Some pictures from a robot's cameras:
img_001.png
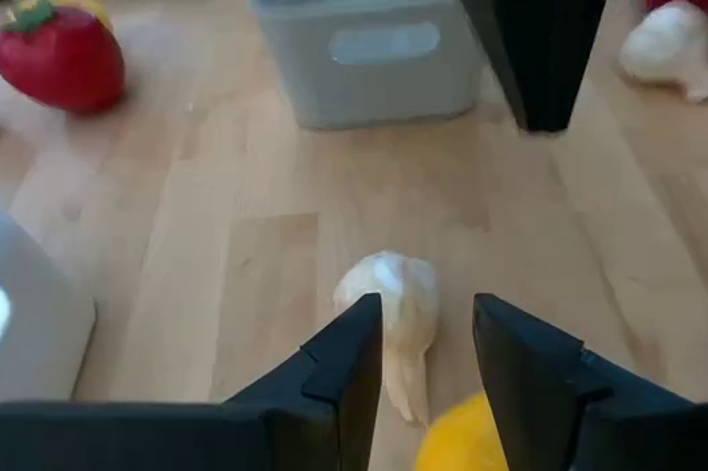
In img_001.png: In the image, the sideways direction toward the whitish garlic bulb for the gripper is right.
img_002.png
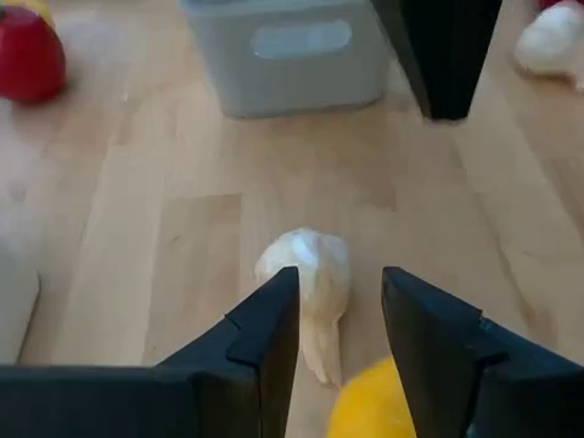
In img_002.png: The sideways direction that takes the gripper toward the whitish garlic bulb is right.
